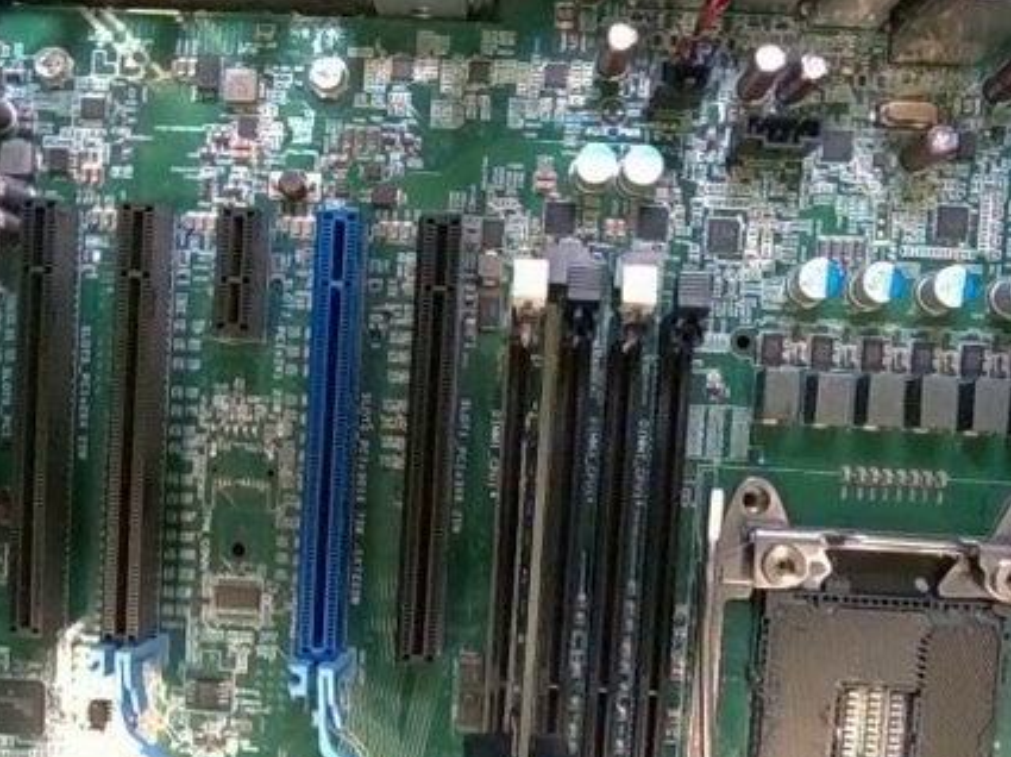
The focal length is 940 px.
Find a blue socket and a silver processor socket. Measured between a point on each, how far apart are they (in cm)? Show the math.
Blue socket: at (324, 429), depth ≈ 18.9 cm
Silver processor socket: at (886, 715), depth ≈ 19.3 cm
Difference in the image plane ≈ 13.0 cm
Depth difference = 19.3 - 18.9 = 0.4 cm
Total distance = √(difference in the image plane² + depth difference²) = √(13.0² + 0.4²) = 13.0 cm
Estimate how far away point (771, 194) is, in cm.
19.0
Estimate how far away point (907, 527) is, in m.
0.192
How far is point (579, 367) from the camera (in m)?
0.189
